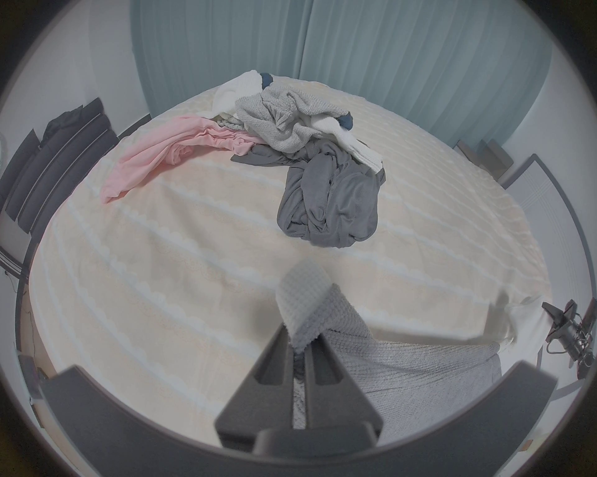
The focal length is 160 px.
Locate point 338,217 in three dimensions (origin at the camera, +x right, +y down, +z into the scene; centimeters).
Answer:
(5.1, -2.5, 19.4)

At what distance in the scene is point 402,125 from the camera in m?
0.59

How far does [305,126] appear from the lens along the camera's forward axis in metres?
0.22

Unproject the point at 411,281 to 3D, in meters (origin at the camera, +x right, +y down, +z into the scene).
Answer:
(0.173, 0.066, 0.208)

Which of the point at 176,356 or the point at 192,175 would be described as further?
the point at 192,175

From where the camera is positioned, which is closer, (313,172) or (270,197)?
(313,172)

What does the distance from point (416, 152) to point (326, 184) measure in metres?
0.53

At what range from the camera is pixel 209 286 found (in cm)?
16.8

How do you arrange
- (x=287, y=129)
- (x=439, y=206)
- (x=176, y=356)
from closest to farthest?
(x=176, y=356), (x=287, y=129), (x=439, y=206)

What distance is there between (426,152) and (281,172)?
620 millimetres

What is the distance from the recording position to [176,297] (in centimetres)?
15.5

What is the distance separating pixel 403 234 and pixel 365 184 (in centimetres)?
12.3

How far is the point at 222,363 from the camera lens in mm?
133

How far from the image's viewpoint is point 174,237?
18.8 cm

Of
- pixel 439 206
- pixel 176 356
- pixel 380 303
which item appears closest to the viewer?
pixel 176 356

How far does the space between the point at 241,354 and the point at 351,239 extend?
0.649 feet

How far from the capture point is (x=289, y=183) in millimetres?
237

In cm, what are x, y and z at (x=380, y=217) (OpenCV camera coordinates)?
(14.5, -3.6, 25.9)

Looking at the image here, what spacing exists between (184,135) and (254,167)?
143 mm

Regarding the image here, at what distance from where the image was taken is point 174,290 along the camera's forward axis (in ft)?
0.52

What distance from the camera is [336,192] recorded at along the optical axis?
7.57 inches

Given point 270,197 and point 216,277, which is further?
point 270,197

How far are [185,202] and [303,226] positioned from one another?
188mm
